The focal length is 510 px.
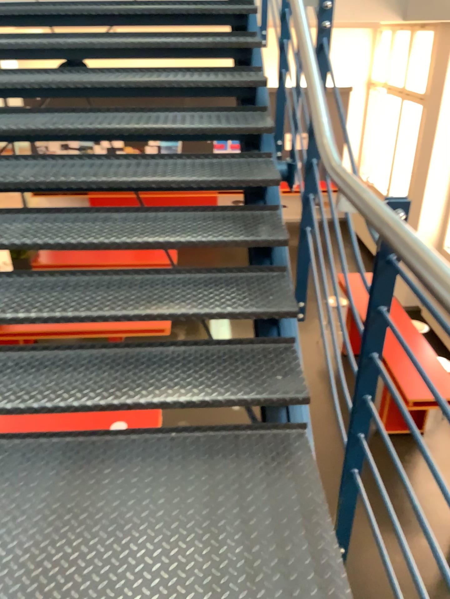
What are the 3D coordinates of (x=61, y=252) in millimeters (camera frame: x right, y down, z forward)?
(-682, -169, 2115)

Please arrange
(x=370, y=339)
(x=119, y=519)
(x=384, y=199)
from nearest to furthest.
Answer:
(x=384, y=199) → (x=370, y=339) → (x=119, y=519)

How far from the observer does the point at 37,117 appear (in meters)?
2.43

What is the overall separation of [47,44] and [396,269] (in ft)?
8.40

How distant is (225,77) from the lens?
280 centimetres

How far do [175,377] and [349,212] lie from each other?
845mm

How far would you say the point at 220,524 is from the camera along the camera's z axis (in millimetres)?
1469

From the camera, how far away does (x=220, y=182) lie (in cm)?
227

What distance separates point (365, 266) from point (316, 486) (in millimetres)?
773

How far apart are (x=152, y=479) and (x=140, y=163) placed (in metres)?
1.46

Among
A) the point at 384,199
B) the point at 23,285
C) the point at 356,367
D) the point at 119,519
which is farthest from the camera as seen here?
the point at 23,285

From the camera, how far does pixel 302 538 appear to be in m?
1.43

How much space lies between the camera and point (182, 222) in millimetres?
2164

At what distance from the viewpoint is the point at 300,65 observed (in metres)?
1.38

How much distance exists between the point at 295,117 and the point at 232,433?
108 cm

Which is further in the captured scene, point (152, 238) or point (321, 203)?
point (152, 238)

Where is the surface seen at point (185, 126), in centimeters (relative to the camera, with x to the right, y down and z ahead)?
(-20, -86, 259)

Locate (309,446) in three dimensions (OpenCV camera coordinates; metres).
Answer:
(0.29, 0.53, 1.73)

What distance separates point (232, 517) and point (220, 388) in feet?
1.42

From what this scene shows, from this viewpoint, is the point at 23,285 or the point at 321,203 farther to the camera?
the point at 23,285

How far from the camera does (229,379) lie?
5.95 feet

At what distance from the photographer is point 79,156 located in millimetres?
2371
